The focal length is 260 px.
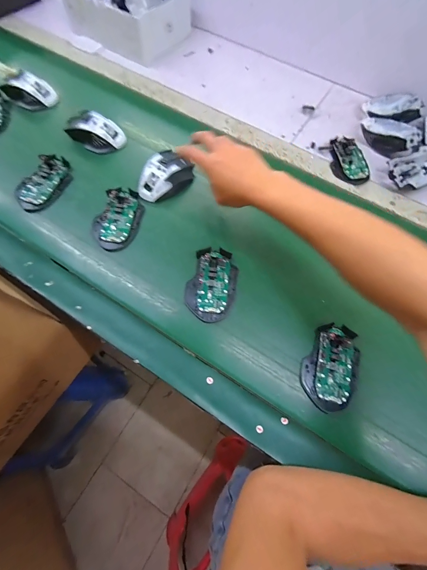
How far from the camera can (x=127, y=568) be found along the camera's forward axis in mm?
828

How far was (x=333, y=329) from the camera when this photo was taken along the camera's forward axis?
38.8cm

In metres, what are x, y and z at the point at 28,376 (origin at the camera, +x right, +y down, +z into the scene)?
(-0.338, 0.166, 0.479)

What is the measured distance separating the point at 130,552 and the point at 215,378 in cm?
90.0

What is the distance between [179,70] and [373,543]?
86.6 centimetres

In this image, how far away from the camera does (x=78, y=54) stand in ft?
2.035

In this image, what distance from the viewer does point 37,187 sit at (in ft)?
1.502

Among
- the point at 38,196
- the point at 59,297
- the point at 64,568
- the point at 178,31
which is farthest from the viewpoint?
the point at 64,568

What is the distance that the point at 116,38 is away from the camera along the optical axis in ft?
1.954

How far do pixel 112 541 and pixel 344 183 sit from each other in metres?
1.207

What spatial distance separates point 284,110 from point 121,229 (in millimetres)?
451

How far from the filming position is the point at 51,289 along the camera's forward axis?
399mm

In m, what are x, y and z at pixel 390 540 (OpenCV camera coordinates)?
(0.180, 0.260, 0.272)

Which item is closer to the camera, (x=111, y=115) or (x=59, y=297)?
(x=59, y=297)

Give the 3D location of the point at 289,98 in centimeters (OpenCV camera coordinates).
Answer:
(17.4, -42.5, 59.6)

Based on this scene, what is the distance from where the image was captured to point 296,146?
53.2 cm

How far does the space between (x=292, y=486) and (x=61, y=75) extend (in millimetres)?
870

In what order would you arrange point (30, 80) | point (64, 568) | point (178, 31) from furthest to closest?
point (64, 568)
point (178, 31)
point (30, 80)

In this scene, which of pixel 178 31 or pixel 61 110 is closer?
pixel 61 110

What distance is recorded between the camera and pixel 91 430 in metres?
1.014

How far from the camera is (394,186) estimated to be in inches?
19.35

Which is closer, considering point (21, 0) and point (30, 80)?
point (30, 80)

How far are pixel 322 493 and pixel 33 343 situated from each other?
0.464 metres
